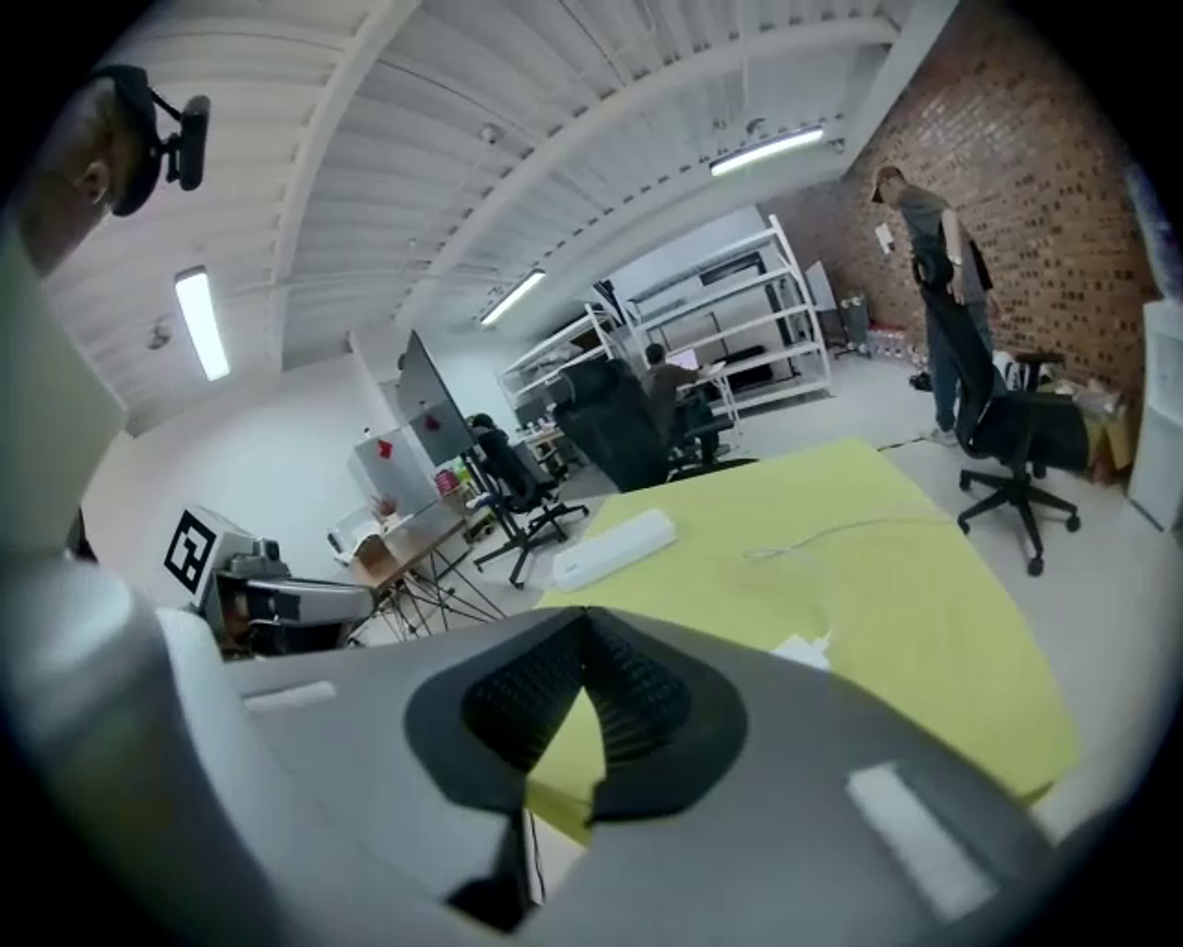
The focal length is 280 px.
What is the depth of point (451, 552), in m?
2.653
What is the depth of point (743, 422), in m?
2.824
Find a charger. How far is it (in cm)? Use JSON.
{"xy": [806, 653], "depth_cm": 16.8}
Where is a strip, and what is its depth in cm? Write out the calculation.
Pixel: (616, 546)
Endpoints: (552, 577), (673, 523)
Apparent size = sqrt((673 - 552)^2 + (577 - 523)^2) = 133 px
Real size: about 22.2 cm
Depth = focal length * real size / apparent size = 280 * 22.2 / 133 = 46.7 cm
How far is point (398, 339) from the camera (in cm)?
291.9
